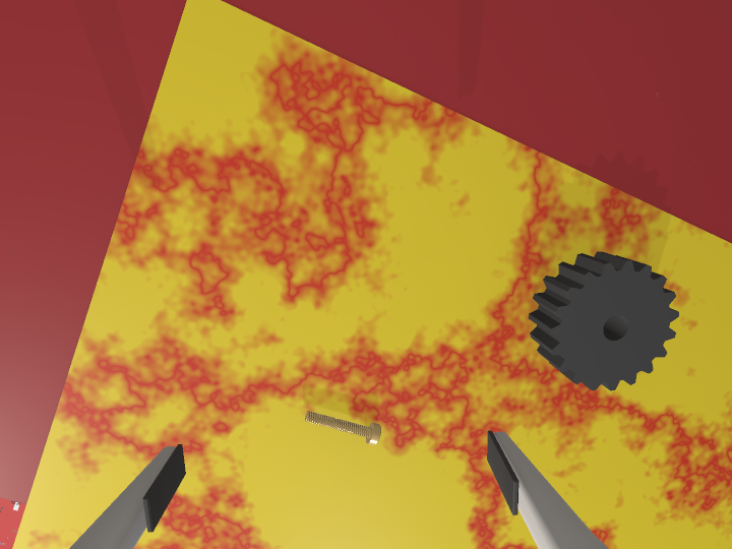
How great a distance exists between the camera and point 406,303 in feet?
0.69

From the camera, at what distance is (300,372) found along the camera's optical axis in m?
0.21

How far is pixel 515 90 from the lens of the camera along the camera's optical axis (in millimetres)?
197

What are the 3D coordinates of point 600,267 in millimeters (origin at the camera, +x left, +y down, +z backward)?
(-97, -3, -200)

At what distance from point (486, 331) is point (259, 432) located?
0.366 feet

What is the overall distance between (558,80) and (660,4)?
51 millimetres

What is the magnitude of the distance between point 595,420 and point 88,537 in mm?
218

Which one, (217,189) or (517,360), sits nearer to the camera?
(217,189)

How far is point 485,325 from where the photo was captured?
0.718 ft

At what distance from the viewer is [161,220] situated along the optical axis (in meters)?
0.19

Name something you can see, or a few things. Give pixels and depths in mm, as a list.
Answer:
- gear (587,310): 201 mm
- bolt (347,426): 214 mm

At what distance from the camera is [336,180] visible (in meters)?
0.19

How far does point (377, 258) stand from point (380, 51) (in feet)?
0.27

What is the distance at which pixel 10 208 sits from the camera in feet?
0.59

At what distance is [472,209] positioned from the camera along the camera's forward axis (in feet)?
0.67

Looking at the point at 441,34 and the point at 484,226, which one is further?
the point at 484,226

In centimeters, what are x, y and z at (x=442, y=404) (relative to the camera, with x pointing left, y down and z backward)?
(-3.6, 6.0, -22.5)
